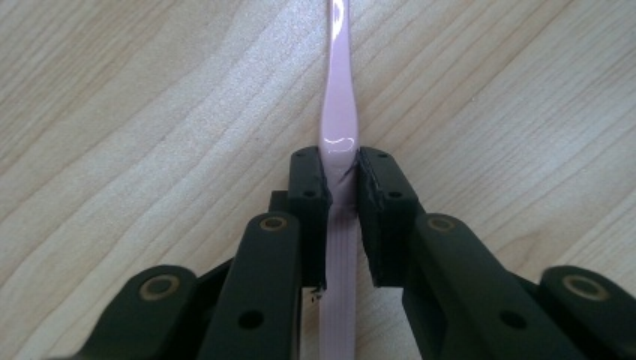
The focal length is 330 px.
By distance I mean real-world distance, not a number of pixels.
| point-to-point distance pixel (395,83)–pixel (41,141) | 12.4 centimetres |
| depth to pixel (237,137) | 11.4 centimetres |
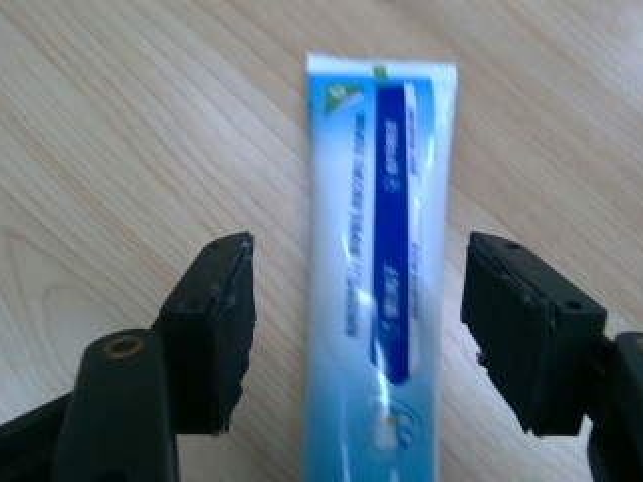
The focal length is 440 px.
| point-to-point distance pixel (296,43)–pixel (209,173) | 6.9 centimetres |
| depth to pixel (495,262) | 8.6 centimetres |
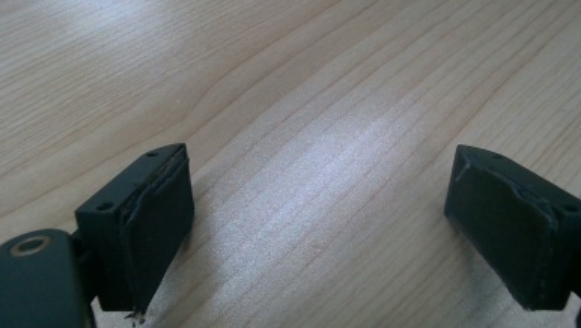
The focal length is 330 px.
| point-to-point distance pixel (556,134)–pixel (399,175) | 6.3 centimetres |
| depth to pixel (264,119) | 12.0 centimetres |
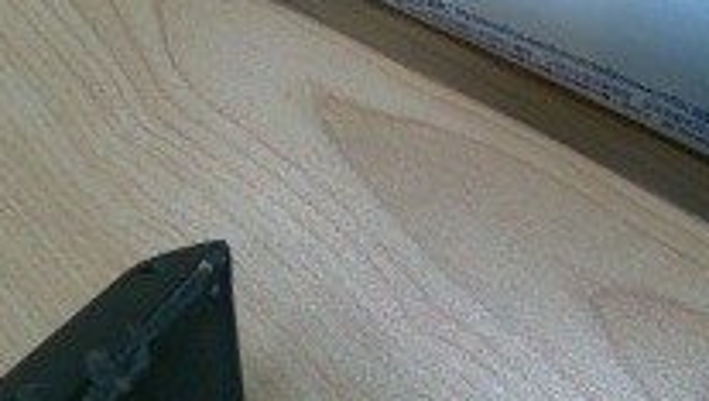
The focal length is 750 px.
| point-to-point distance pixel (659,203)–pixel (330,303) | 5.3 centimetres |
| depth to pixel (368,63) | 13.6 centimetres |
